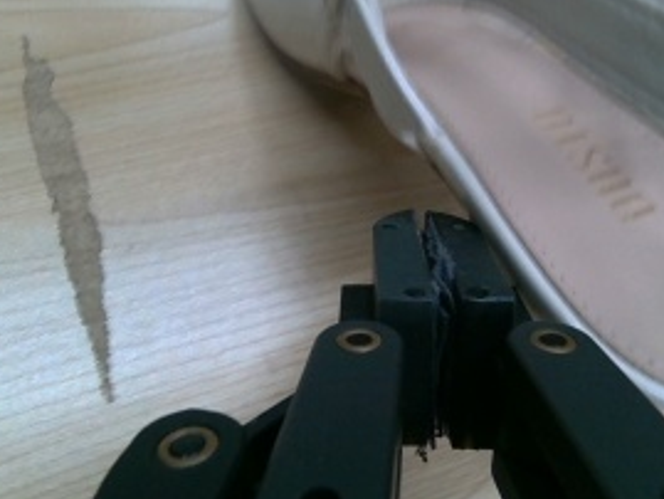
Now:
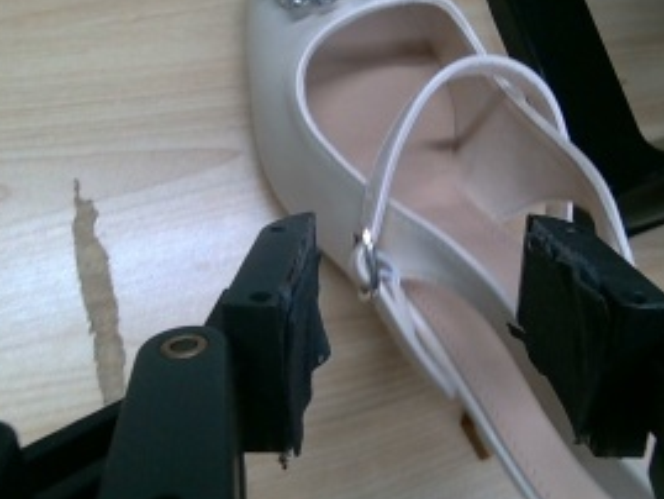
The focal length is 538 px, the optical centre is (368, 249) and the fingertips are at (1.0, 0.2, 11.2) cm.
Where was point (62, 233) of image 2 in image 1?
[9, 96]
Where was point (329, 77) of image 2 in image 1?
out of view
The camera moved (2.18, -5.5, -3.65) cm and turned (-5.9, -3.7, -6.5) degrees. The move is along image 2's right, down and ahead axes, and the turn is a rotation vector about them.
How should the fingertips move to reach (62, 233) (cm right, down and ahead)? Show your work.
Match in image 1: (9, 96)
Lens distortion: small
With the camera's turn undone = (9, 96) rotated by (5.9, 3.7, 6.5) degrees = (67, 3)
Parallax in y = 3 - 233 = -230 px
Pixels from centre = 3 - 249 = -246 px
Depth = (focal length * move down - pixels from centre * move ahead) / parallax = (538 * (-5.5) - (-246) * (-3.65)) / (-230) = (-2959 - 897.9) / (-230) = -3856.9 / (-230) = 16.8 cm
Right of the camera = (x - centre x) * depth / focal length = (62 - 368) * 16.8 / 538 = -9.6 cm
Down from the camera = (y - centre y) * depth / focal length = (233 - 249) * 16.8 / 538 = -0.5 cm
Offset = (right, down, depth) - fingertips = (-9.6, -0.5, 16.8) - (1.0, 0.2, 11.2) = (-10.6, -0.7, 5.6) cm
Is that point where the fingertips would close? no
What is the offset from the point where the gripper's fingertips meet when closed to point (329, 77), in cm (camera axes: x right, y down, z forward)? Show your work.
Match in image 1: out of view, so can't triangulate
Depth: about 18.8 cm
Right of the camera = (x - centre x) * depth / focal length = (329 - 368) * 18.8 / 538 = -1.4 cm
Down from the camera = (y - centre y) * depth / focal length = (77 - 249) * 18.8 / 538 = -6.0 cm
Offset = (right, down, depth) - fingertips = (-1.4, -6.0, 18.8) - (1.0, 0.2, 11.2) = (-2.4, -6.2, 7.6) cm
Is that point where the fingertips would close? no
